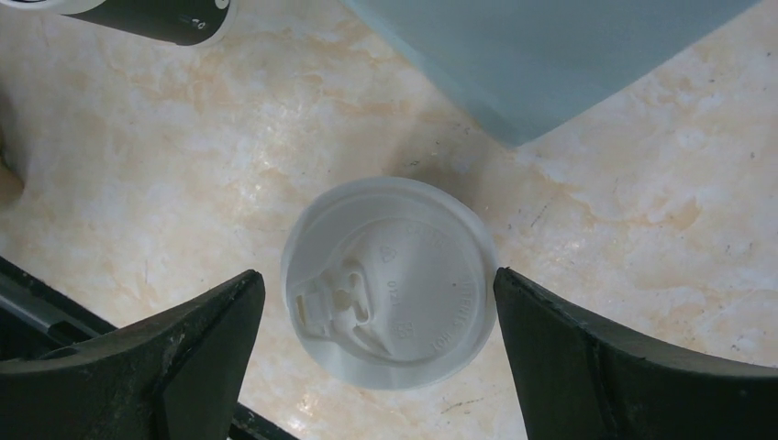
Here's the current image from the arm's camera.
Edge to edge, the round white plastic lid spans 0.08m.
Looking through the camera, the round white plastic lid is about 0.15m away.
